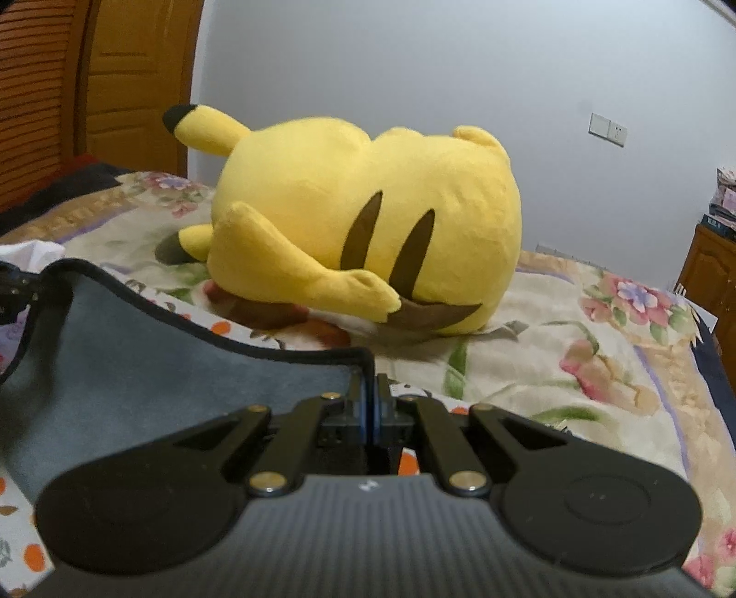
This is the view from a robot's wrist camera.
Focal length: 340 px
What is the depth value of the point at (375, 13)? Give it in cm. About 103.2 cm from the camera.
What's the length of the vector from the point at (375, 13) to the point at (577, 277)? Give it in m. Approximately 1.288 m.
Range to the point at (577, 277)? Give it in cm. Depth: 57.2 cm.
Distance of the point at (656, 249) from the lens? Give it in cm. Somewhere near 109.4 cm.
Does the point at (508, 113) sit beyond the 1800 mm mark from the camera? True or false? False.
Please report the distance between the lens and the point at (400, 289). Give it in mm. Close to 336 mm.
